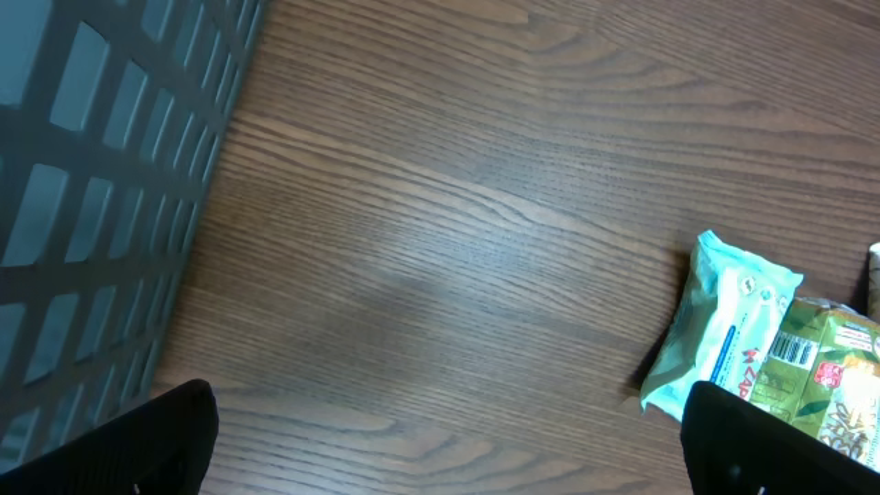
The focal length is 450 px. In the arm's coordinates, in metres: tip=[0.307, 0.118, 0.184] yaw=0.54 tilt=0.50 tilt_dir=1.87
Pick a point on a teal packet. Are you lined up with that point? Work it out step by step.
Teal packet: at (740, 288)
Spot straight below the gripper: (400, 308)
Error right in the picture ≈ 0.212 m
Error up in the picture ≈ 0.016 m
Picture right, in the arm's axes = (cos(yaw), sin(yaw)) = (cos(0.54), sin(0.54)) = (0.858, 0.514)
Picture up, in the arm's axes = (-sin(yaw), cos(yaw)) = (-0.514, 0.858)
Move = error right * picture right + error up * picture up = 0.212 * (0.858, 0.514) + 0.016 * (-0.514, 0.858) = (0.174, 0.123) m
New position = tip + move = (0.307, 0.118) + (0.174, 0.123) = (0.481, 0.241) m
Length of the move = sqrt(0.174^2 + 0.123^2) = 0.213 m
Lined up (within 0.02 m)? 0.213 >= 0.02, so no
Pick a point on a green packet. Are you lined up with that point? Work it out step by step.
Green packet: at (817, 387)
Spot straight below the gripper: (400, 308)
Error right in the picture ≈ 0.273 m
Error up in the picture ≈ -0.049 m
Picture right, in the arm's axes = (cos(yaw), sin(yaw)) = (cos(0.54), sin(0.54)) = (0.858, 0.514)
Picture up, in the arm's axes = (-sin(yaw), cos(yaw)) = (-0.514, 0.858)
Move = error right * picture right + error up * picture up = 0.273 * (0.858, 0.514) + (-0.049) * (-0.514, 0.858) = (0.259, 0.098) m
New position = tip + move = (0.307, 0.118) + (0.259, 0.098) = (0.566, 0.216) m
Length of the move = sqrt(0.259^2 + 0.098^2) = 0.277 m
Lined up (within 0.02 m)? 0.277 >= 0.02, so no
